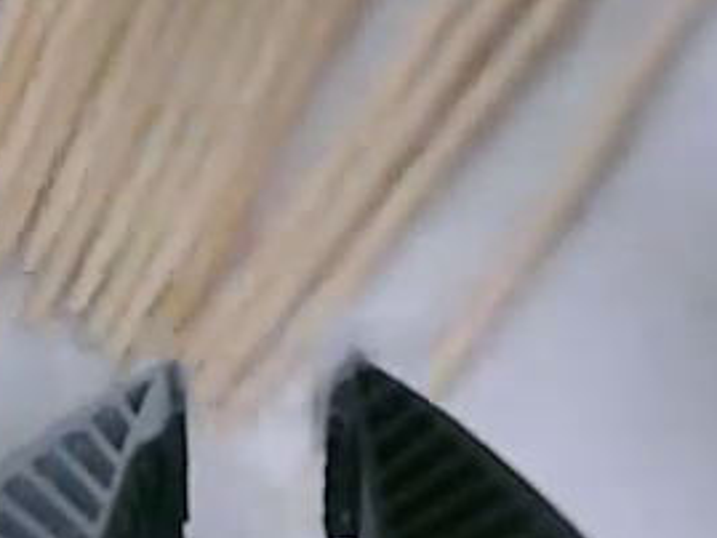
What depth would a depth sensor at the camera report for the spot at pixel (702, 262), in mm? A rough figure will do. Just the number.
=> 202
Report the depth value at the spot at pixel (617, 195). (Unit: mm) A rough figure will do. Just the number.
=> 202
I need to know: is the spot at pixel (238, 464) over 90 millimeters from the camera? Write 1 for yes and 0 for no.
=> 1
